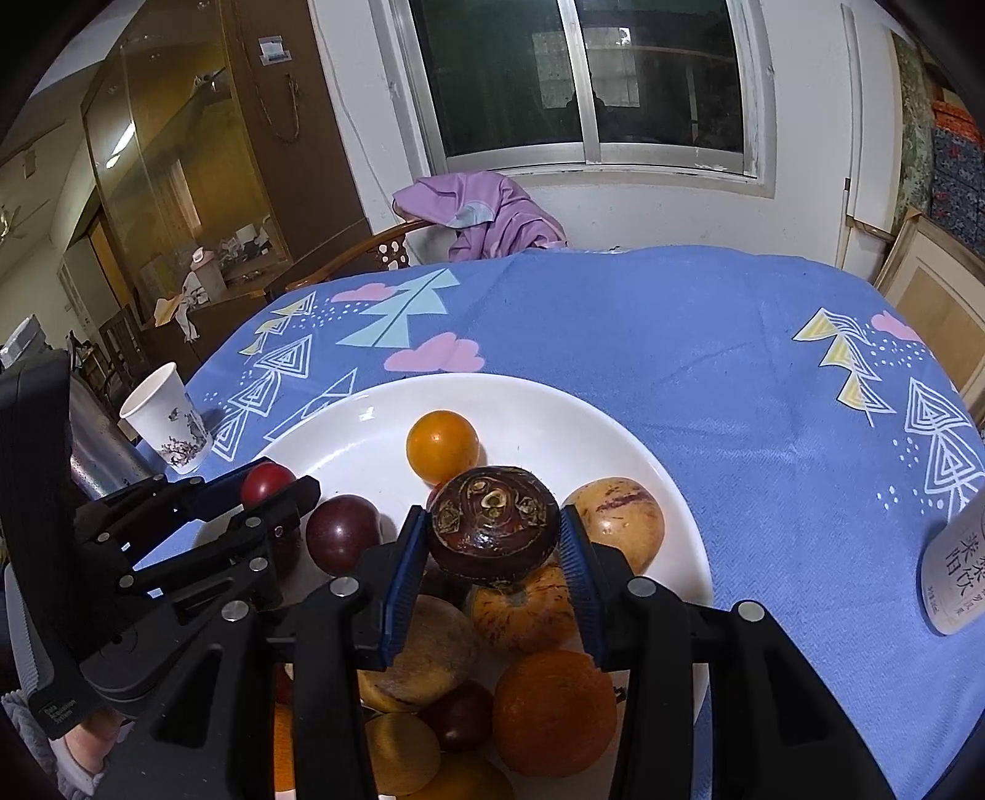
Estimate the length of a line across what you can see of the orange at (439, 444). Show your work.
True size ~ 3.6 cm
Endpoints: (409, 462), (472, 427)
Apparent size = sqrt((472 - 409)**2 + (462 - 427)**2) = 72 px
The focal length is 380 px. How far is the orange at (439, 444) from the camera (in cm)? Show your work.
Depth = focal length * true size / apparent size = 380 * 3.6 / 72 = 19.0 cm
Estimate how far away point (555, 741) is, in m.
0.07
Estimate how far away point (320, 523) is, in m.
0.15
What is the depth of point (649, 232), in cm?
100.6
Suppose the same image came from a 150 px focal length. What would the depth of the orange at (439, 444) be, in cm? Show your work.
Depth = focal length * true size / apparent size = 150 * 3.6 / 72 = 7.5 cm
